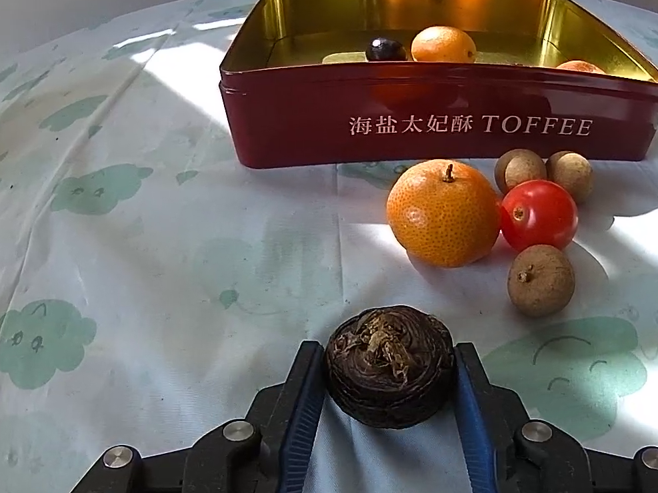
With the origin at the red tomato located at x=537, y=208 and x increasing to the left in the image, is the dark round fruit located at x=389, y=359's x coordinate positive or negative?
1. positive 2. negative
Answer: 1. positive
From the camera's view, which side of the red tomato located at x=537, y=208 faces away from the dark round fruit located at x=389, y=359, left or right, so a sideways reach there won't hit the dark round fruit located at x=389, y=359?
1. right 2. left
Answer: 1. right
